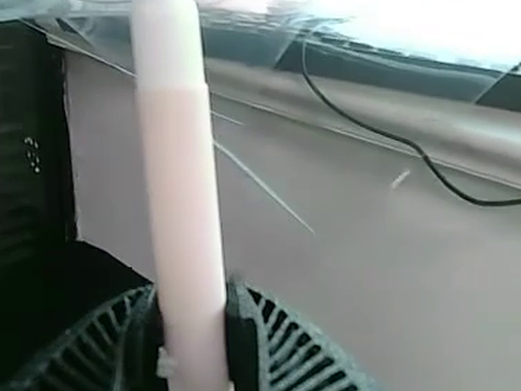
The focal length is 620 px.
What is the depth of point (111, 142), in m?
0.602
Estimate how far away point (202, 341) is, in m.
0.126
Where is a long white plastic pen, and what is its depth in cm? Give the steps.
Location: (167, 41)
Opposite edges: (156, 265), (223, 259)
Size in pixels = √((223 - 156)² + (265 - 259)²) = 67 px
Real size ≈ 1.3 cm
Distance = focal length × real size / size in pixels = 620 × 1.3 / 67 = 12.0 cm
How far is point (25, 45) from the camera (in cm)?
61.2
